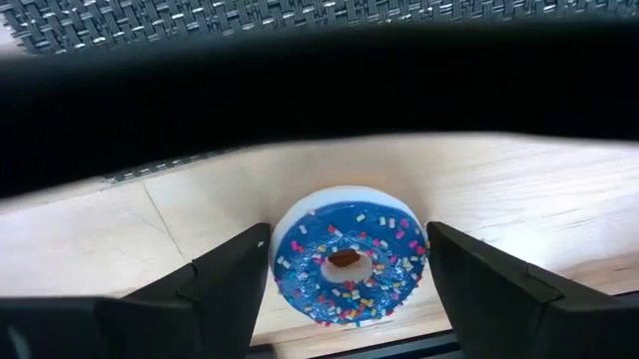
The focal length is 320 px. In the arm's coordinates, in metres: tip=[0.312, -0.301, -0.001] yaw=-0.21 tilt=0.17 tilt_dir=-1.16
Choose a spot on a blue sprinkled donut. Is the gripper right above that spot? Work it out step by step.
Blue sprinkled donut: pixel (349, 217)
Spot straight below the gripper: (351, 239)
Offset right in the picture ~ -0.004 m
Offset up in the picture ~ 0.017 m
Picture right, in the arm's axes = (cos(yaw), sin(yaw)) = (cos(-0.21), sin(-0.21)) = (0.978, -0.208)
Picture up, in the arm's axes = (-sin(yaw), cos(yaw)) = (0.208, 0.978)
Move = offset right * picture right + offset up * picture up = -0.004 * (0.978, -0.208) + 0.017 * (0.208, 0.978) = (0.000, 0.017) m
Target = tip + move = (0.312, -0.301) + (0.000, 0.017) = (0.312, -0.284) m
Distance to move = sqrt(0.000**2 + 0.017**2) = 0.017 m
Lined up (within 0.02 m)? 0.017 < 0.02, so yes
